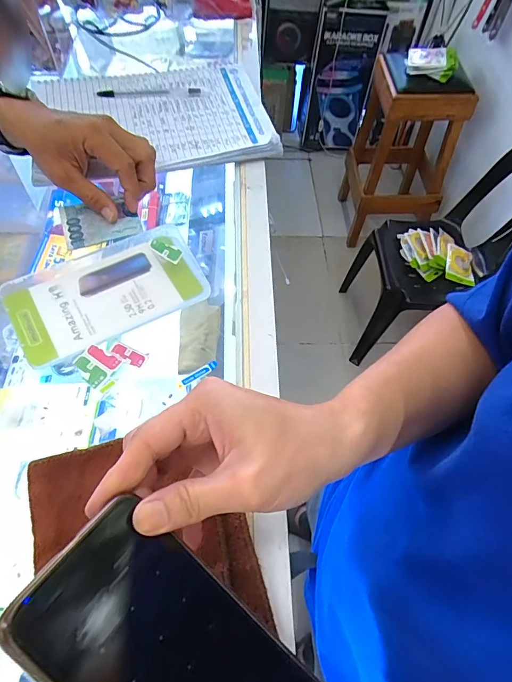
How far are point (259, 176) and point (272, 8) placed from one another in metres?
2.157

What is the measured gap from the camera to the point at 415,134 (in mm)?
1850

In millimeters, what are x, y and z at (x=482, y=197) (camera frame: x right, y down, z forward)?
(783, -497, 1404)

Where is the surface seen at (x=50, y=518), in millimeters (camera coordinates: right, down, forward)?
(-144, 125, 285)

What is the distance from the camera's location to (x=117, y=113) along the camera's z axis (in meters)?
0.552

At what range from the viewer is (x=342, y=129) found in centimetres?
234.1

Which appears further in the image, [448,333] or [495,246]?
[495,246]

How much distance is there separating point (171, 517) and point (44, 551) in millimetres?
131

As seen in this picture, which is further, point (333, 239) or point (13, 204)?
point (333, 239)

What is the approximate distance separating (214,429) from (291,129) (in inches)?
103.86

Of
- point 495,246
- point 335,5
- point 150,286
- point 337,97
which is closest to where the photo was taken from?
point 150,286

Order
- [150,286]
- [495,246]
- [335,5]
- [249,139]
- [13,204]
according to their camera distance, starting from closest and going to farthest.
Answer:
[150,286], [249,139], [13,204], [495,246], [335,5]

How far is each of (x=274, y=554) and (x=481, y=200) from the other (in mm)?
1500

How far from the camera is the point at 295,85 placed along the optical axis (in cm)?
228.5

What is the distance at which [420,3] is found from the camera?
7.070 ft

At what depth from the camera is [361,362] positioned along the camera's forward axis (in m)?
1.632

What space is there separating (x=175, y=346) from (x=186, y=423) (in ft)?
1.196

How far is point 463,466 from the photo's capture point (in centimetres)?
23.4

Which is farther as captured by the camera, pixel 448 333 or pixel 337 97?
pixel 337 97

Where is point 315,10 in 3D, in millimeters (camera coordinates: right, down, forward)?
(302, -1666, 2053)

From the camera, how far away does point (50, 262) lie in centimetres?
73.8

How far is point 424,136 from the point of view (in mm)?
1824

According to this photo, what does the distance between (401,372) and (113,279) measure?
28.5cm
